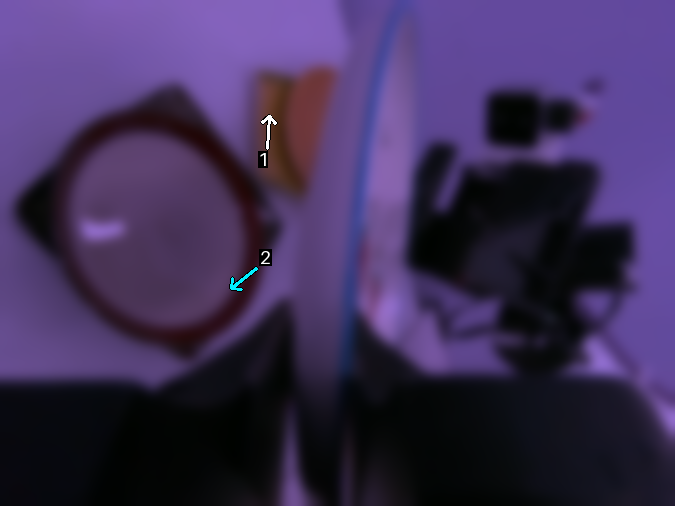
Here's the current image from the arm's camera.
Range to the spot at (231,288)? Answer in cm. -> 39.1 cm.
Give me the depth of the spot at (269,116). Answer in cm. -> 46.6 cm.
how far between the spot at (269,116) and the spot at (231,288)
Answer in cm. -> 20.5 cm.
